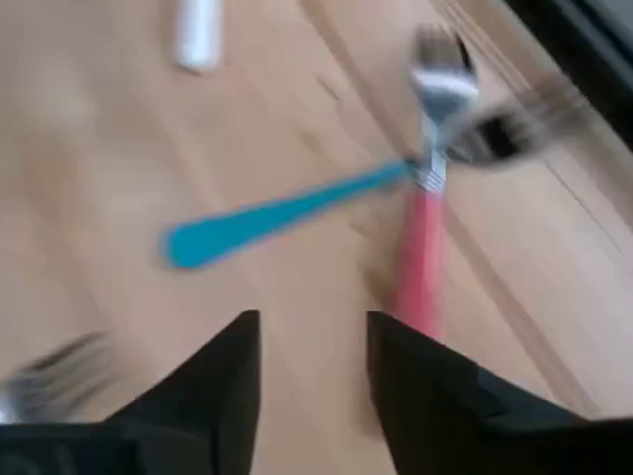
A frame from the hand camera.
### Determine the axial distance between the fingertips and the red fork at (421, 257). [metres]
0.068 metres

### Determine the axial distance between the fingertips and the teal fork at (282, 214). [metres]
0.089 metres

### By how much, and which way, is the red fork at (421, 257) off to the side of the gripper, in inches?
Right 1.8 inches

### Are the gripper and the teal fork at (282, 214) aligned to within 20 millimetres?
Yes

